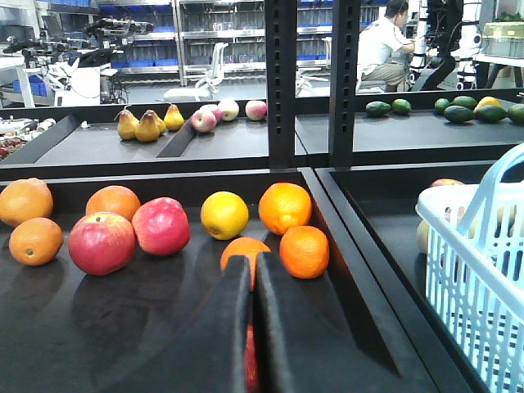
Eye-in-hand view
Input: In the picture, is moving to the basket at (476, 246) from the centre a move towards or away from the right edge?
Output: Towards.
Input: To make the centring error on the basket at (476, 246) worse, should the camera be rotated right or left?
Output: Left.
